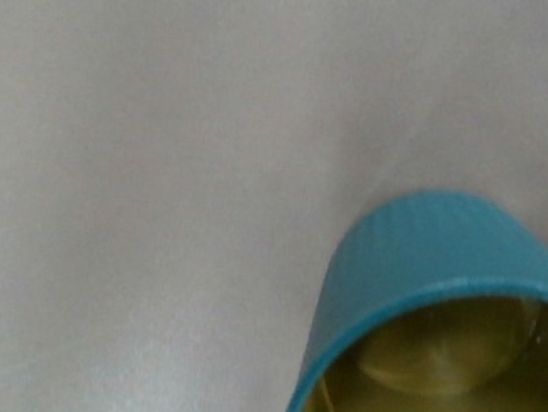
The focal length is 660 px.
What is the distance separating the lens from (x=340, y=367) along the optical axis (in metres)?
0.21

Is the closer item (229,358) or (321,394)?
(321,394)

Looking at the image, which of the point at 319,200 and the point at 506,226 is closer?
the point at 506,226

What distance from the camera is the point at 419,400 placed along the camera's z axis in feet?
0.68

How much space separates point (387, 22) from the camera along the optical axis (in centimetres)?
20.4

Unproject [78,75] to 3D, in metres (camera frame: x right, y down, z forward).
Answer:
(-0.061, -0.042, 0.222)

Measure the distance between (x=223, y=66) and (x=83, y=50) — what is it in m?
0.04

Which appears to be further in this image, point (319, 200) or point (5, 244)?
point (5, 244)

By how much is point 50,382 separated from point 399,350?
0.13 metres

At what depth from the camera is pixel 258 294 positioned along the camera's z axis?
0.758ft

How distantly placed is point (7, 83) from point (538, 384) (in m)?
0.19

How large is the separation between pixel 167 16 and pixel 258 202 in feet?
0.22

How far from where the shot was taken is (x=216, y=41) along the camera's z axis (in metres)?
0.21

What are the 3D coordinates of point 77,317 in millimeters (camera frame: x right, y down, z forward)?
(-68, 39, 243)

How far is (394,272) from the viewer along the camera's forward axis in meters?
0.14

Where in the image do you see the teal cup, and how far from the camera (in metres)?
(424, 255), 0.147 metres

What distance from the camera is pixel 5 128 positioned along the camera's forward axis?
230mm

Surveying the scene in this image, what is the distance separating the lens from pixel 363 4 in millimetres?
204
